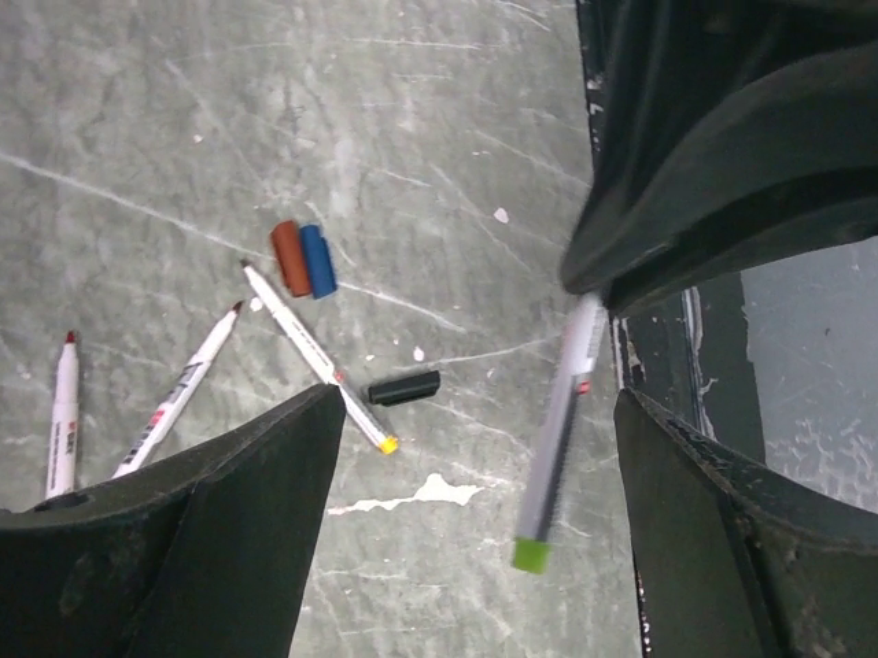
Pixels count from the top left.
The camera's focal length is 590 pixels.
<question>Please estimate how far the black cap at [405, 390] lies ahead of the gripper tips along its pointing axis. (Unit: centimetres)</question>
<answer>10.9cm.</answer>
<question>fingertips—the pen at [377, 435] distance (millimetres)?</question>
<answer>198mm.</answer>
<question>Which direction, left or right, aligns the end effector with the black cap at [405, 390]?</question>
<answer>Left.</answer>
